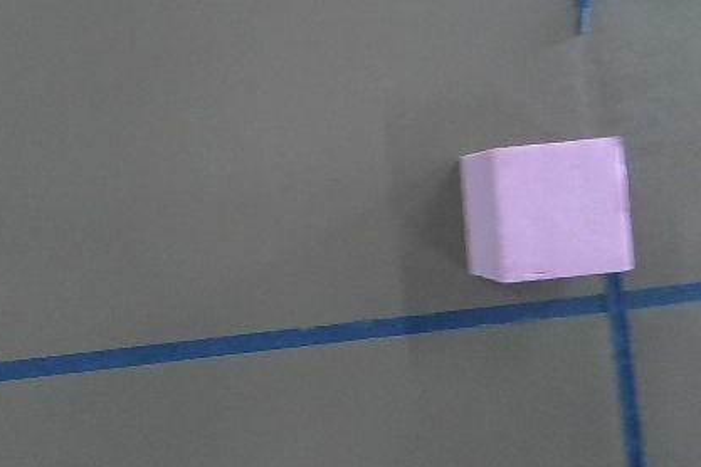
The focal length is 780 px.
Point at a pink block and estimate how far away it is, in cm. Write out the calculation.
Pixel: (545, 202)
Edge pixels: (466, 218), (627, 203)
Size in pixels = sqrt((627 - 466)**2 + (218 - 203)**2) = 162 px
Real size ~ 7.5 cm
Depth = focal length * real size / size in pixels = 780 * 7.5 / 162 = 36.1 cm
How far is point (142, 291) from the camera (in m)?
0.411
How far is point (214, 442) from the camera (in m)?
0.403
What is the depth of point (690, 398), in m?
0.408
